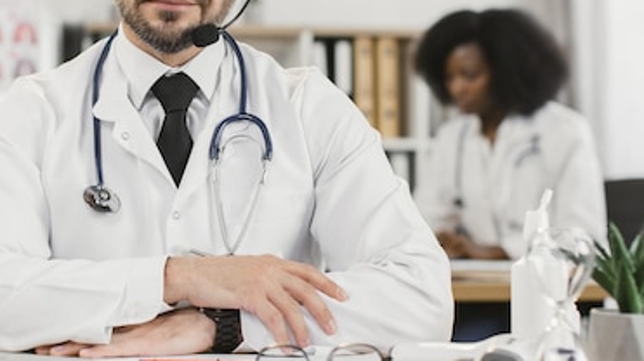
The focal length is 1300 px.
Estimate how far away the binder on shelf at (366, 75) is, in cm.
452.3
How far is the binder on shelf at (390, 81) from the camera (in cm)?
452.0
